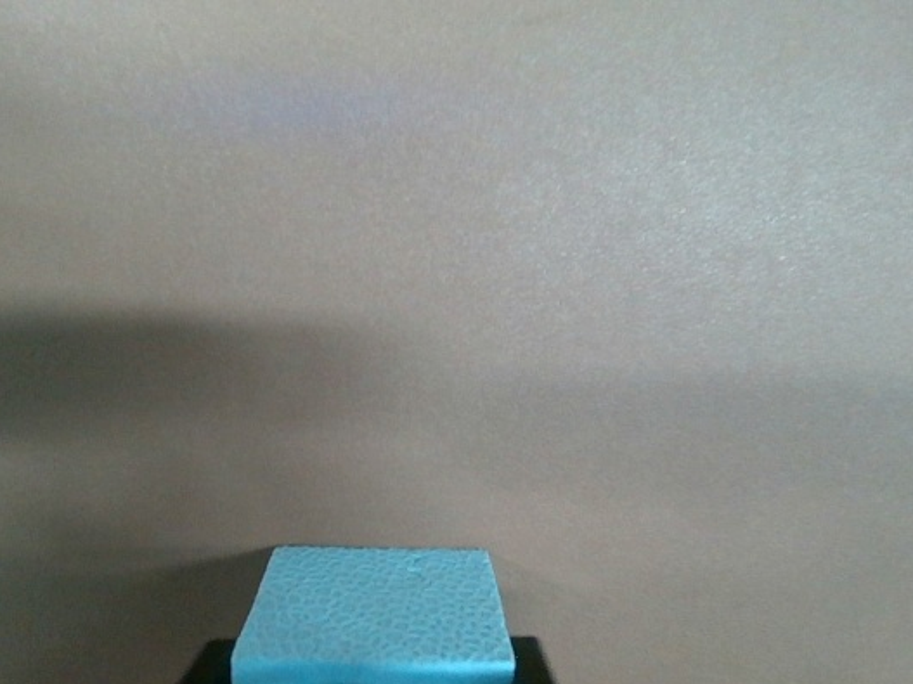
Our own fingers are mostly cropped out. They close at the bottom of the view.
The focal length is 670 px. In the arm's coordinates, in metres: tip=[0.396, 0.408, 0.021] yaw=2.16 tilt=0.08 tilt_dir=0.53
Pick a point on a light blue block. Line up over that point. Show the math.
Light blue block: at (373, 657)
Going straight down, the gripper lands at: (374, 662)
Gap right in the picture ~ 0.002 m
Gap up in the picture ~ 0.018 m
Picture right, in the arm's axes = (cos(yaw), sin(yaw)) = (cos(2.16), sin(2.16)) = (-0.556, 0.831)
Picture up, in the arm's axes = (-sin(yaw), cos(yaw)) = (-0.831, -0.556)
Move = gap right * picture right + gap up * picture up = 0.002 * (-0.556, 0.831) + 0.018 * (-0.831, -0.556) = (-0.016, -0.008) m
Target = tip + move = (0.396, 0.408) + (-0.016, -0.008) = (0.380, 0.400) m
Distance to move = sqrt((-0.016)**2 + (-0.008)**2) = 0.018 m
Already lined up (within 0.02 m)? 0.018 < 0.02, so yes
